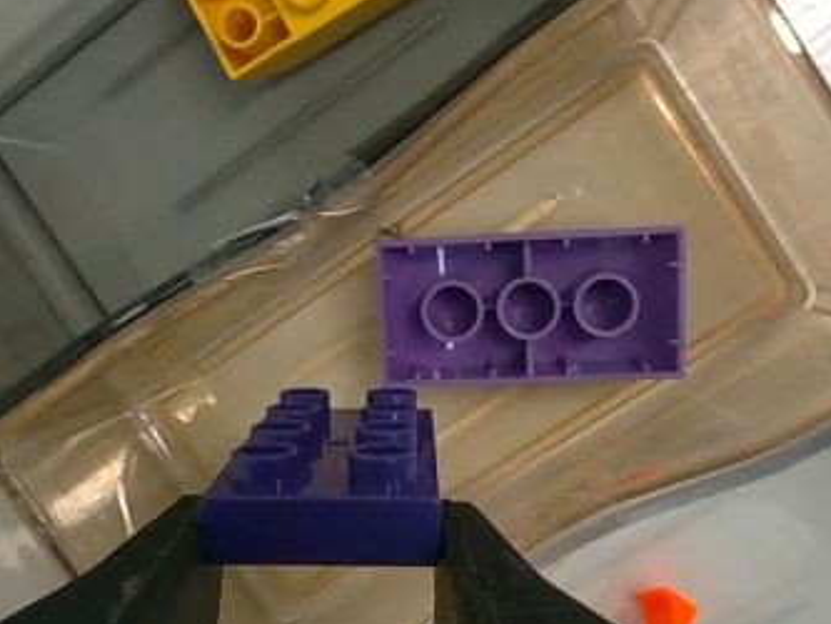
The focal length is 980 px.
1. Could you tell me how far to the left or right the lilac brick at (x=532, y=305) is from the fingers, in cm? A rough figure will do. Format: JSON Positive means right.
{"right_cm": 4}
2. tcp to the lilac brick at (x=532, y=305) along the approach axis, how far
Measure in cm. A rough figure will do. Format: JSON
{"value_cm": 7}
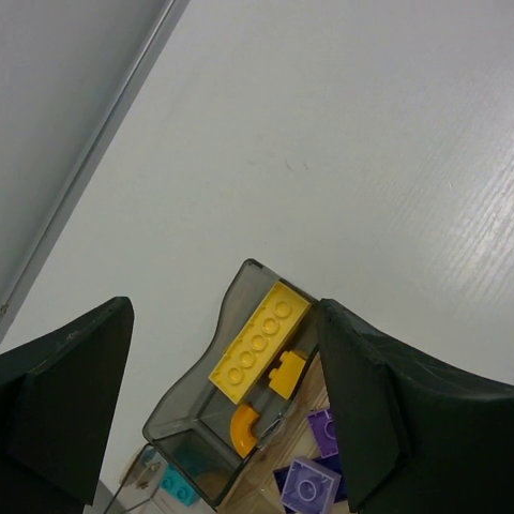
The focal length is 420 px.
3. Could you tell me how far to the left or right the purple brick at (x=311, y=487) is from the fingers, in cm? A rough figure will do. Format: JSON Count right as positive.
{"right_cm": 6}
